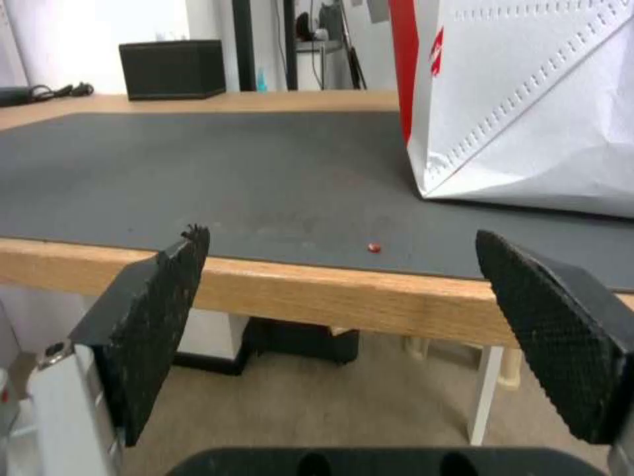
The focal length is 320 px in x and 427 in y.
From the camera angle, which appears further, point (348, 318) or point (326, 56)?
point (326, 56)

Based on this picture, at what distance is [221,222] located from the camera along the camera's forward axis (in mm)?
262

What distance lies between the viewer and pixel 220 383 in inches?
45.45

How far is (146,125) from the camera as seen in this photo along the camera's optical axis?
543mm

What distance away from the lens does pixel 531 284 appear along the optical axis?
9.6 cm

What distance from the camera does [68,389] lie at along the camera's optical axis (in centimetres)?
6.6

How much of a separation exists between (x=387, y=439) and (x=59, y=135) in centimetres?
97.1

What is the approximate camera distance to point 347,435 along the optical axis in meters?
0.990

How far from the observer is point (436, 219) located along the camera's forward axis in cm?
25.1

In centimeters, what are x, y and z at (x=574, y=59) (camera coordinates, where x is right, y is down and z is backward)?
(16.2, -8.4, -20.4)

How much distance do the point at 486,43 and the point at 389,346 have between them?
112.1 cm

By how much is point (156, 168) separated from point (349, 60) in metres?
2.641

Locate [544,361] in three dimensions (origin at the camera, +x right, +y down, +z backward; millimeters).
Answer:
(64, 27, -91)

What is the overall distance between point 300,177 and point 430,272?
165mm

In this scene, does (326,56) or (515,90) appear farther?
(326,56)

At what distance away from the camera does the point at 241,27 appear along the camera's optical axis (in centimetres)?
93.3

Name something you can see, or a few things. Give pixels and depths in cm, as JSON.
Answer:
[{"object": "tiny red scrap", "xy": [374, 248], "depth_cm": 22.2}]

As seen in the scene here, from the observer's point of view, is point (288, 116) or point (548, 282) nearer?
point (548, 282)
